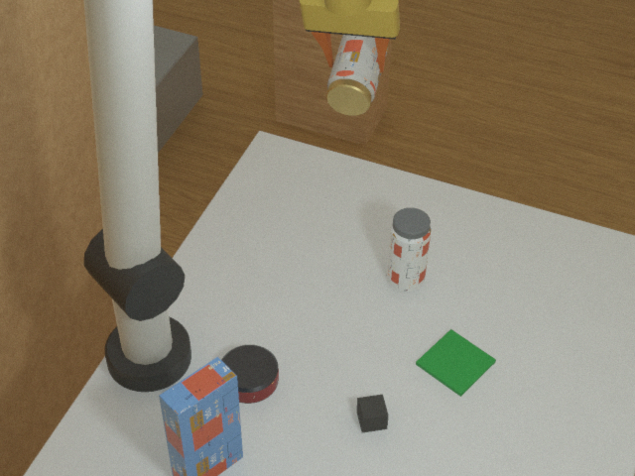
### What's the depth to the can seen at (253, 372)?
approx. 1.51 metres

### Give me the depth of the block seen at (372, 414).
approx. 1.46 metres

### Work out how far the jar seen at (354, 75) is from the tile seen at (455, 362).
approx. 0.45 metres

